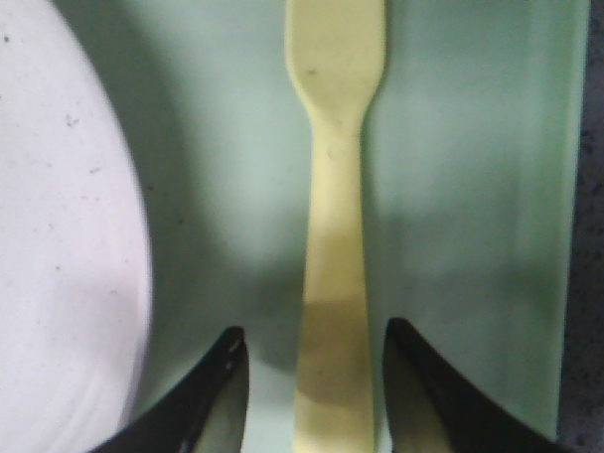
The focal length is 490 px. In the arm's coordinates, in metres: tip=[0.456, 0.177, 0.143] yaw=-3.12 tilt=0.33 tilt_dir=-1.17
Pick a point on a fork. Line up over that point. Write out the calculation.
Fork: at (335, 248)
Where the gripper would land: (331, 346)
Offset right in the image ≈ 0.002 m
Offset up in the image ≈ 0.026 m
Image right, in the arm's axes = (cos(yaw), sin(yaw)) = (cos(-3.12), sin(-3.12)) = (-1.000, -0.022)
Image up, in the arm's axes = (-sin(yaw), cos(yaw)) = (0.022, -1.000)
Move = offset right × image right + offset up × image up = 0.002 × (-1.000, -0.022) + 0.026 × (0.022, -1.000) = (-0.001, -0.026) m
Goal = tip + move = (0.456, 0.177) + (-0.001, -0.026) = (0.455, 0.151) m
Distance to move = √((-0.001)² + (-0.026)²) = 0.026 m
Lined up already (within 0.02 m)? 0.026 ≥ 0.02, so no
